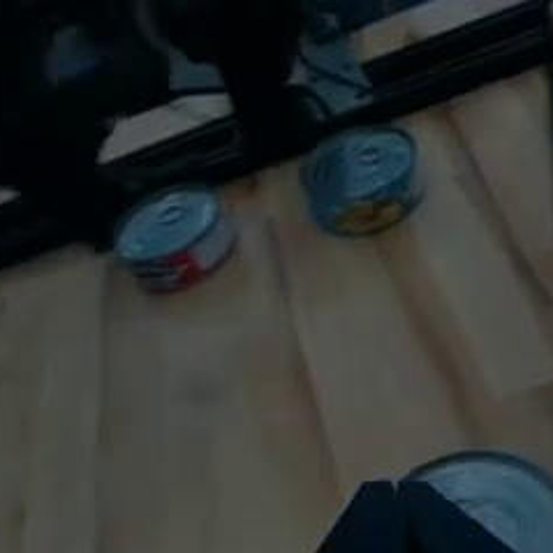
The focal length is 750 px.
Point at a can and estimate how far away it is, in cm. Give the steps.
Location: (359, 174)
Opposite edges: (305, 187), (416, 176)
Apparent span = sqrt((416 - 305)^2 + (187 - 176)^2) = 112 px
Real span: about 7.9 cm
Distance = focal length * real span / apparent span = 750 * 7.9 / 112 = 52.9 cm
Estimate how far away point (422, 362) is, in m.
0.431
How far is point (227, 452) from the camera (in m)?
0.429
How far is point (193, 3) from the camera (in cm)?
51.6
